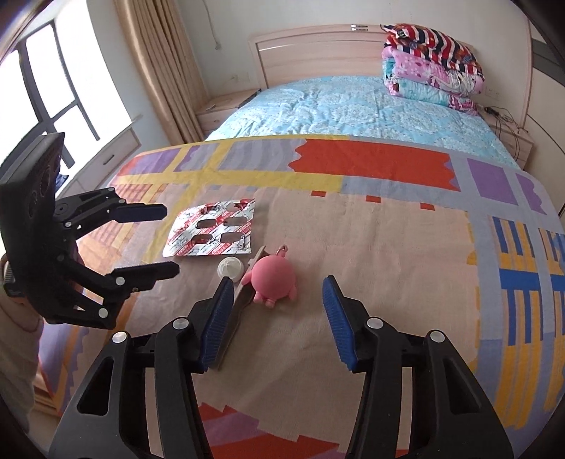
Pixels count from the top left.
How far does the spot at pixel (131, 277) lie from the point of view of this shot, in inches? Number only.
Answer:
5.0
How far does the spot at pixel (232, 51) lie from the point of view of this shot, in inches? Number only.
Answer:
54.6
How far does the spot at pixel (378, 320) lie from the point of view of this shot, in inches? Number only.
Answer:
3.0
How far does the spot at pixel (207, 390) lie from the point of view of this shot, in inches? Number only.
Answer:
4.4
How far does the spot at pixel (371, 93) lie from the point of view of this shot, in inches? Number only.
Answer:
40.5
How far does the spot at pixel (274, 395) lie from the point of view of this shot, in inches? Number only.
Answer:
4.1
